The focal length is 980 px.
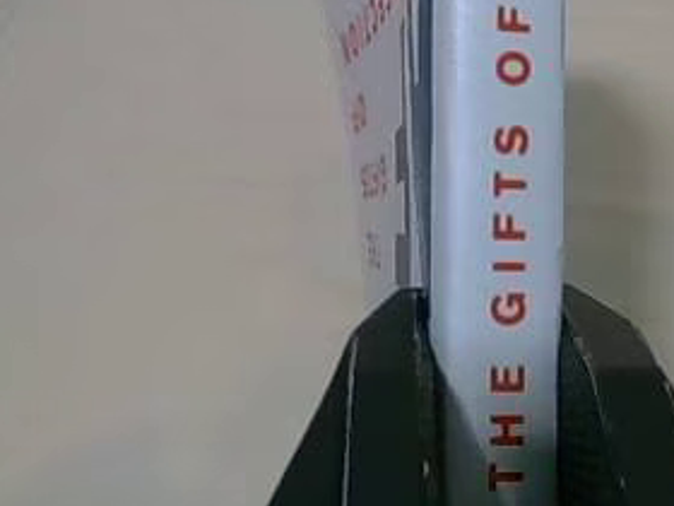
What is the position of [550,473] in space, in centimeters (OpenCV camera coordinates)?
(1.8, 1.9, 8.5)

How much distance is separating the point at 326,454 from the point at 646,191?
0.295m

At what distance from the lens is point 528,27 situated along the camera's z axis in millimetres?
90

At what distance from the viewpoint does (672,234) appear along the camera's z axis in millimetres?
336

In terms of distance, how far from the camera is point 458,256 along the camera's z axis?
3.43 inches

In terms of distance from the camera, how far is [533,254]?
3.45 inches

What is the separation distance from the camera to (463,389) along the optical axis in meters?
0.085

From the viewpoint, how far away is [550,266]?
0.088 metres

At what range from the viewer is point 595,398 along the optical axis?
0.079m

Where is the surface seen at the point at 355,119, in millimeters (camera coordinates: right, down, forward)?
(4, -26, 185)

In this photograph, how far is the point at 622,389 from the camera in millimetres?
79

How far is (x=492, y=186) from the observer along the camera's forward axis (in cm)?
8.8

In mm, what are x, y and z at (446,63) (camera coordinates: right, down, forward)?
(10, -18, 90)
